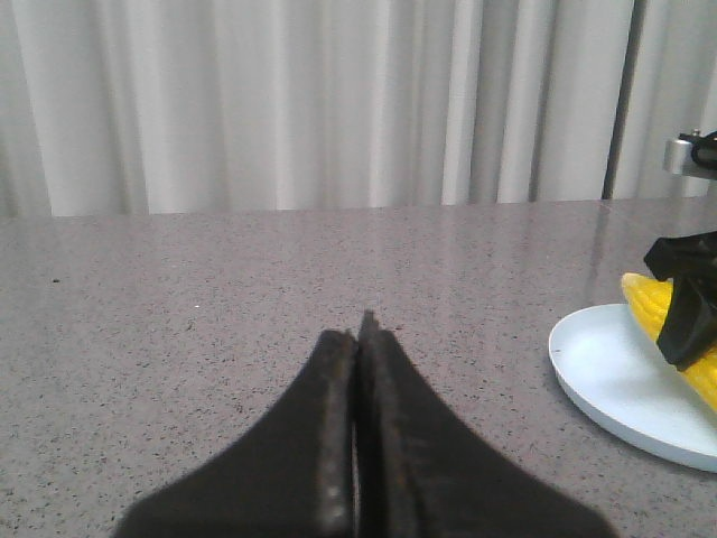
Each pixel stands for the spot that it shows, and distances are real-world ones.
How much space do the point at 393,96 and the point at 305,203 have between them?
0.624 ft

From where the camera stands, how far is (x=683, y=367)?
0.363 m

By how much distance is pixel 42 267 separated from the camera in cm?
59.1

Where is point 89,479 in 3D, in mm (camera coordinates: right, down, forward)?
(-156, 135, 319)

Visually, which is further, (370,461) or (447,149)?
(447,149)

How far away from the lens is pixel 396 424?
3.14 inches

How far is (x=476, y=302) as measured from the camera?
0.519 metres

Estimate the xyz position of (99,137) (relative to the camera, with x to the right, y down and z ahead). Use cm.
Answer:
(-33.7, -13.8, 71.5)

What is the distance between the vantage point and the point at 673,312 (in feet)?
1.200

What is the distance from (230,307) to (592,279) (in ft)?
1.191

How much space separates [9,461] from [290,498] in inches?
13.96

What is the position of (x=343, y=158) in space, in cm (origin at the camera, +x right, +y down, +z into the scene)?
(-2.3, -12.0, 76.8)

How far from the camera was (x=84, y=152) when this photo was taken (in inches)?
28.20

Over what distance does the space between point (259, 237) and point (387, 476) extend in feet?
2.027

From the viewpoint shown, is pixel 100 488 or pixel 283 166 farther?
pixel 283 166

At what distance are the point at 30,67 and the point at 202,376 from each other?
481 mm

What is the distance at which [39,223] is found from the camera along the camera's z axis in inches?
28.24

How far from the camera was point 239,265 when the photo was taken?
0.599 m

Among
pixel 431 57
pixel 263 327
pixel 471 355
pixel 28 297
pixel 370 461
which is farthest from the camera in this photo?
pixel 431 57

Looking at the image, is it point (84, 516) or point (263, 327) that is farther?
point (263, 327)

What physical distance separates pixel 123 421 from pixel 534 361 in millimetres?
300

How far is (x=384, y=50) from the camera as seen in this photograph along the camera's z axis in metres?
0.704

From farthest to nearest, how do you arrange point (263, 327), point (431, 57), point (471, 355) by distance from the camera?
point (431, 57)
point (263, 327)
point (471, 355)
